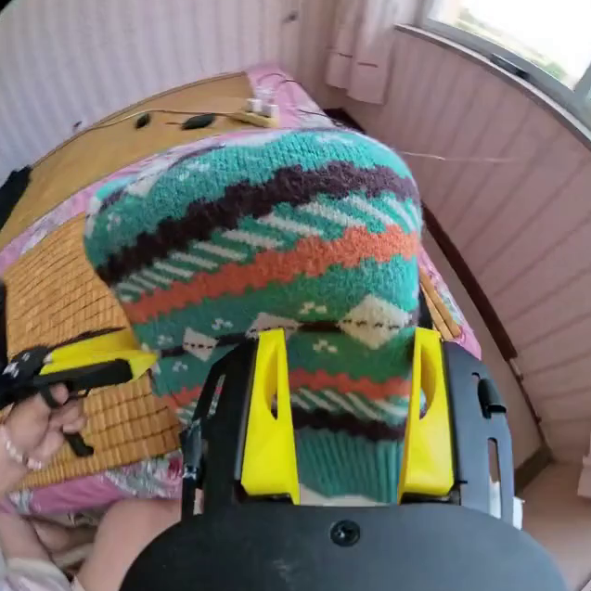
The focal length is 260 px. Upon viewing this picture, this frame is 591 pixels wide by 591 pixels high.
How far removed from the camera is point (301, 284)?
106 mm

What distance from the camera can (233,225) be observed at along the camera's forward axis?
0.347 ft

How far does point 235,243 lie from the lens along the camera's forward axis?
10.8cm

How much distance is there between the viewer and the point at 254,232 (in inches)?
4.11

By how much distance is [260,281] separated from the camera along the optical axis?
0.11 metres
